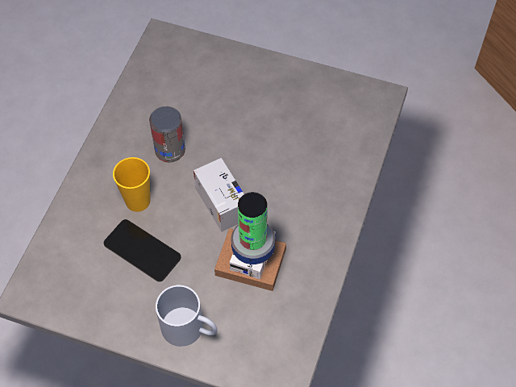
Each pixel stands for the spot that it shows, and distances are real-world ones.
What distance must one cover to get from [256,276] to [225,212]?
0.144 meters

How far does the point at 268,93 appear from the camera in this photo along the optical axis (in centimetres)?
201.2

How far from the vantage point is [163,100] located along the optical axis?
200.2cm

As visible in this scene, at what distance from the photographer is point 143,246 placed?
1.803 meters

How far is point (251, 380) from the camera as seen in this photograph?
1667 mm

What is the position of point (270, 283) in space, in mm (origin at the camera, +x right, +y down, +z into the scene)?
(24, 176, 1737)

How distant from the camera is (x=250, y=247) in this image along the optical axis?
66.14 inches

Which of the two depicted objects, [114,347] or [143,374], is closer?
[114,347]

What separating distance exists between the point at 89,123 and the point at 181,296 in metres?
1.169

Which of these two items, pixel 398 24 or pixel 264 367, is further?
pixel 398 24

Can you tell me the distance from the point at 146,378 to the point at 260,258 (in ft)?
2.522

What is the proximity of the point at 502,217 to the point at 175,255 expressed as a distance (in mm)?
1156

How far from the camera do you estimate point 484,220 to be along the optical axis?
254.7 centimetres

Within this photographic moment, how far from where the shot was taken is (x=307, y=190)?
1.880 m

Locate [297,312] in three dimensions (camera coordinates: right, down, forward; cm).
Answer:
(7.6, 23.3, 173.8)

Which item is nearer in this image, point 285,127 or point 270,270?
point 270,270

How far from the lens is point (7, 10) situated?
2961 mm
